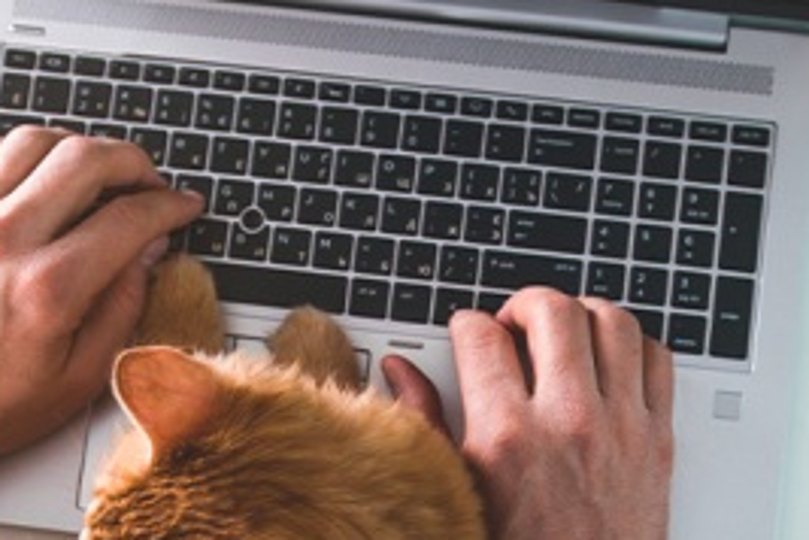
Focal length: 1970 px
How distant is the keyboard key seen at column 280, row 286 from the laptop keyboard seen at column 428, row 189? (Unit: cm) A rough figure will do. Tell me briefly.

Estimated: 7 centimetres.

